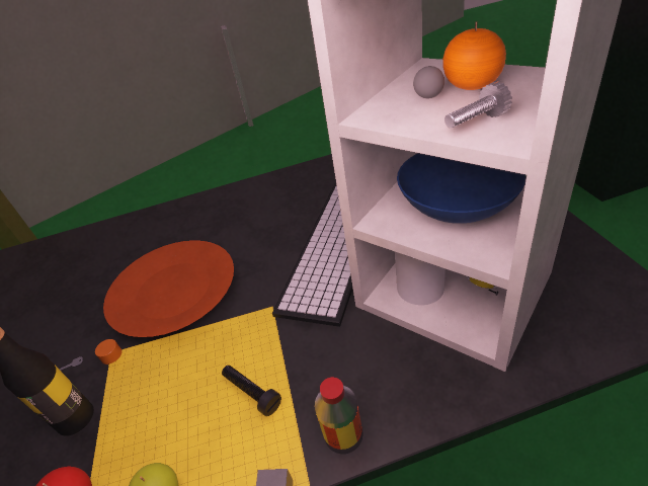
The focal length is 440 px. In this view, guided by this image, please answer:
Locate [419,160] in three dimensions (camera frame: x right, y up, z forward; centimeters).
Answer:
(15.4, 13.3, 71.3)

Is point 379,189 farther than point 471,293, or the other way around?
point 471,293

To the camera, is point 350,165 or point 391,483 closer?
point 350,165

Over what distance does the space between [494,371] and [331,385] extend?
0.908 feet

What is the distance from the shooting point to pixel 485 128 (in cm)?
50.4

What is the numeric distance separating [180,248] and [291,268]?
270mm

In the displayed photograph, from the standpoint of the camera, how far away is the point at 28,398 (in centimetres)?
62.7

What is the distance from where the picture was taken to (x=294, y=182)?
116.2cm

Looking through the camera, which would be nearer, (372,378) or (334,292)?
(372,378)

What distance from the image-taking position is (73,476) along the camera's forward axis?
0.588 metres

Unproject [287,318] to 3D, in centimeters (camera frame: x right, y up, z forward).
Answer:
(-6.8, -13.8, 81.0)

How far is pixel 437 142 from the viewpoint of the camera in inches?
19.55

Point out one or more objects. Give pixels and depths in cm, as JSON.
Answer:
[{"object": "bolt", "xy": [254, 391], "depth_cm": 67.8}, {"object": "bottle", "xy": [338, 416], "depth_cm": 55.7}, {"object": "bowl", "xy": [457, 188], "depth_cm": 70.9}]

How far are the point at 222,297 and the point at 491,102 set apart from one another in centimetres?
58.4

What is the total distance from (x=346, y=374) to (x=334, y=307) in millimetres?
129

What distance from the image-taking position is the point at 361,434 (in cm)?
62.1

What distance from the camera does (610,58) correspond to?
76.69 inches

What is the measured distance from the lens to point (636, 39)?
1805 millimetres
